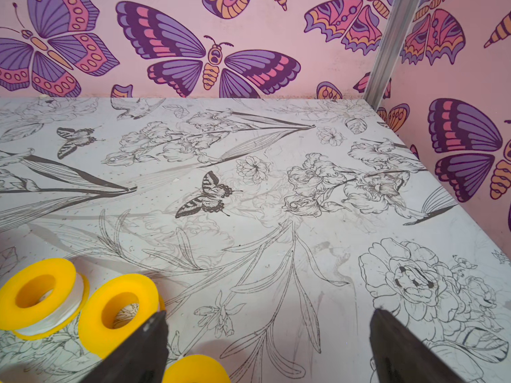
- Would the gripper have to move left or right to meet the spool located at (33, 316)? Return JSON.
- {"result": "left"}
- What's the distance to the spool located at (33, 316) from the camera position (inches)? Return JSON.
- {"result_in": 7.0}
